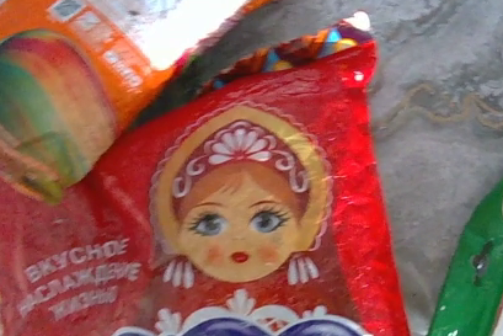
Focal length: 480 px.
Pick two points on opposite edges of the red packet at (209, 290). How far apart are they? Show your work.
Real size ≈ 17.7 cm
Edges: (0, 324), (392, 262)
Size in pixels = √((392 − 0)² + (324 − 262)²) = 397 px
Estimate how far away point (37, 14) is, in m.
0.193
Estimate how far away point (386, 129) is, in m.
0.217
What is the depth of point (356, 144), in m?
0.185
